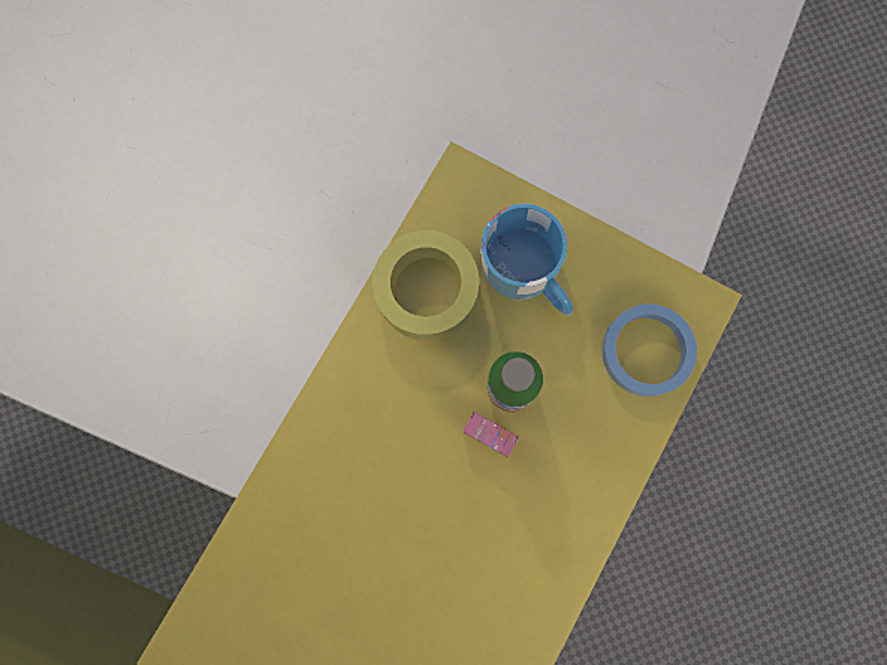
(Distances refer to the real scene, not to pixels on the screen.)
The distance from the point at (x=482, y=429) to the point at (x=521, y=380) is 11.7cm.
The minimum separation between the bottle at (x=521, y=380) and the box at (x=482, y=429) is 1.8cm.
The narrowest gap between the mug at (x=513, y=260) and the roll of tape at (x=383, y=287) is 0.8cm.
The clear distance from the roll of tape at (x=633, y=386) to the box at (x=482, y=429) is 12.2cm.
